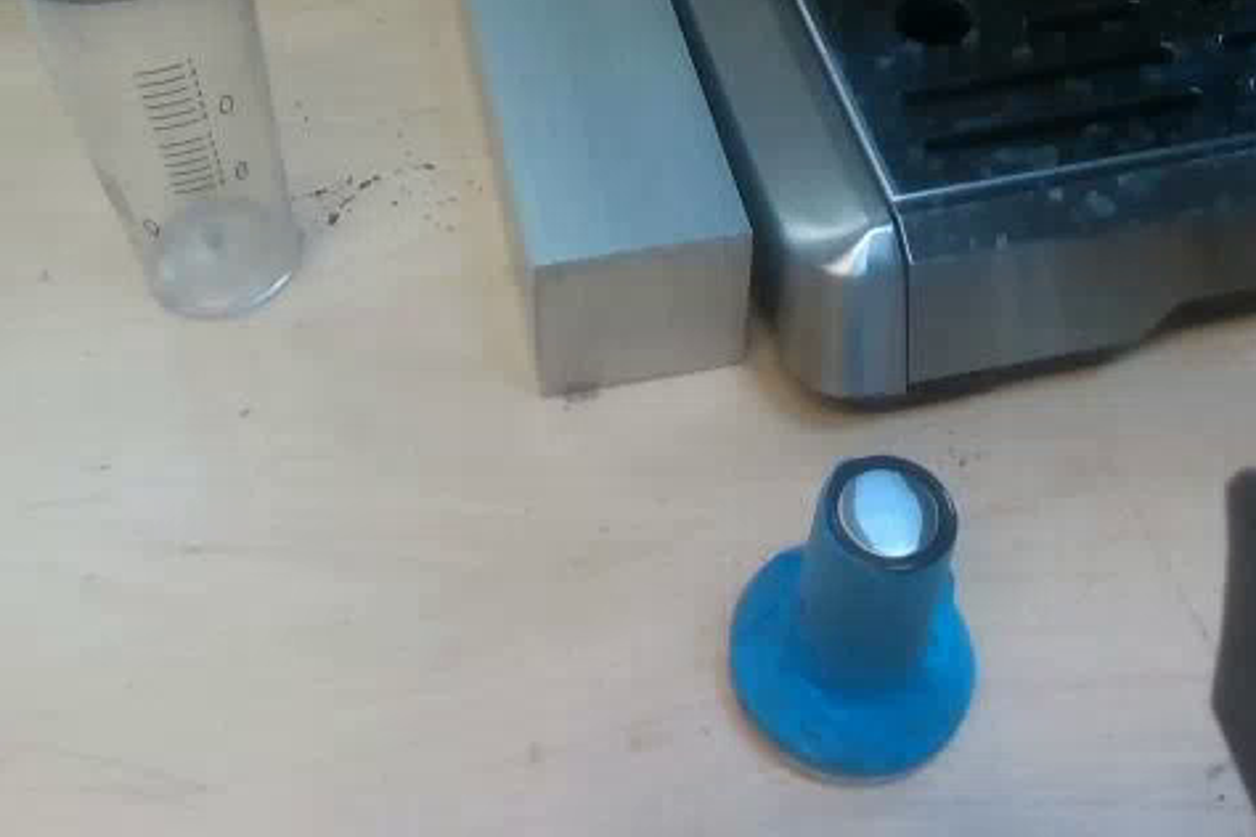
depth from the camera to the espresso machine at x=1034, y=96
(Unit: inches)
About 14.7 in.

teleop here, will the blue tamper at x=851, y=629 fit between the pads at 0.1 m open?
Yes.

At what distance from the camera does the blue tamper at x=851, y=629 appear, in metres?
About 0.302 m.

